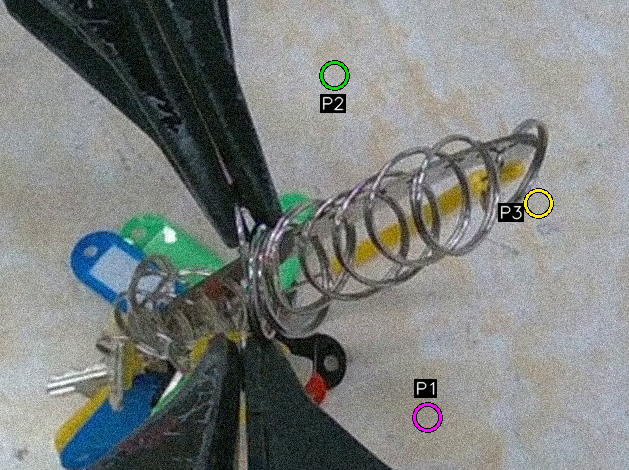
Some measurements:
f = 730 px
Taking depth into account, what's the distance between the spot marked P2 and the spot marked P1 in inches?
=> About 5.9 inches, straight-line.
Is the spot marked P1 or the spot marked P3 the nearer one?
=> Should be the spot marked P1.
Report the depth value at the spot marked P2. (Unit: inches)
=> It's about 12.7 inches away.
